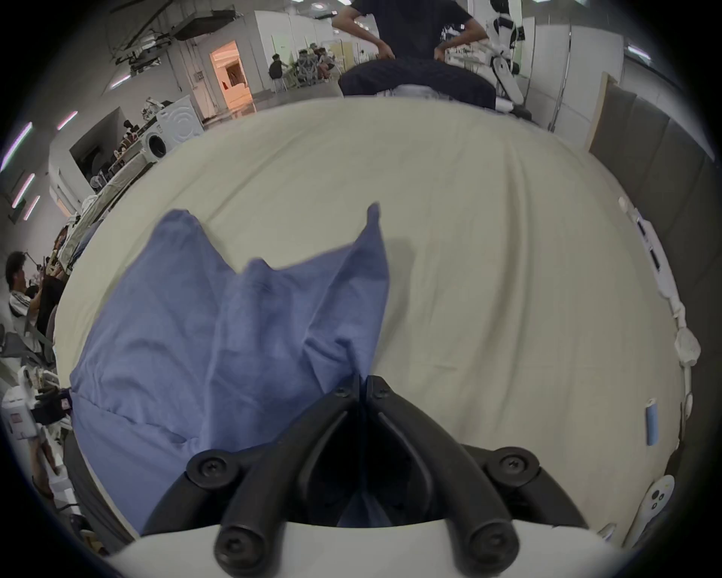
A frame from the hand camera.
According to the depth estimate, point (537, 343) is twelve centimetres from the camera.
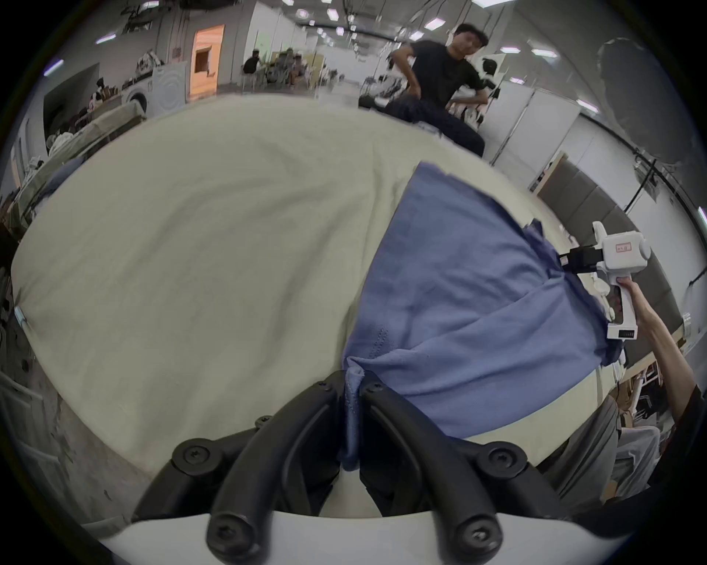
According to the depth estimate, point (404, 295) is sixteen centimetres from the camera.
